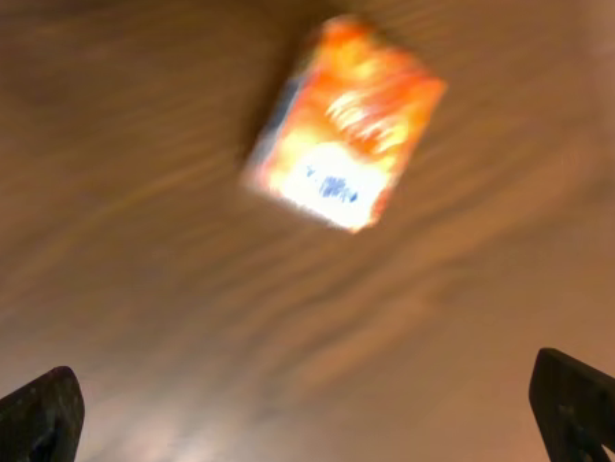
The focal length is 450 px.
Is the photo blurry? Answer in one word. Yes
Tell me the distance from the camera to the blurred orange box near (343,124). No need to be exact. 7 inches.
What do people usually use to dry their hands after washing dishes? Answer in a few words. A kitchen towel
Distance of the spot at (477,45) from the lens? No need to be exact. 9 inches.
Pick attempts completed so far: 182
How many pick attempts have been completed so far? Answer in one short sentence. 182 pick attempts have been completed so far.
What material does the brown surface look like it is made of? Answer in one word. Wood
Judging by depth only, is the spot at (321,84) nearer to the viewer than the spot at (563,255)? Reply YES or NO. YES.
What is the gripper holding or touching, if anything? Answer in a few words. Nothing visible
